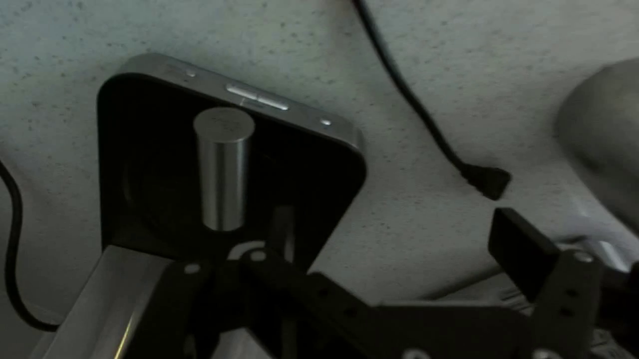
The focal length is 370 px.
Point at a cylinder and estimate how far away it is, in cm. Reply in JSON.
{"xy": [222, 123], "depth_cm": 20.8}
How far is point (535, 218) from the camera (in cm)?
33.5
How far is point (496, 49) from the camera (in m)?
0.234
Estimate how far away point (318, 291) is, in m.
0.091
